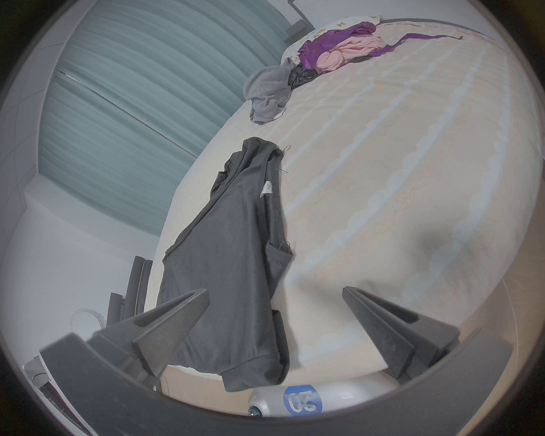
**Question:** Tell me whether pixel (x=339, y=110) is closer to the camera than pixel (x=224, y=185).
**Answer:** yes

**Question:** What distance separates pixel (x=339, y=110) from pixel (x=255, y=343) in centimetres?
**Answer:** 34.6

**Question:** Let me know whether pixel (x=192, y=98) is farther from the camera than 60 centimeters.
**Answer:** yes

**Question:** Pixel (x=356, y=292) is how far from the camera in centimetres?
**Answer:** 7.8

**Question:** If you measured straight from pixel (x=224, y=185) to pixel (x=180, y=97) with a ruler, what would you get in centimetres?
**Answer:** 145.9

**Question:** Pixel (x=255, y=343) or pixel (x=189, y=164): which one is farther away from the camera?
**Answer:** pixel (x=189, y=164)

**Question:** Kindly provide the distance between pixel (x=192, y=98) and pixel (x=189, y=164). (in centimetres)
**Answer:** 72.5

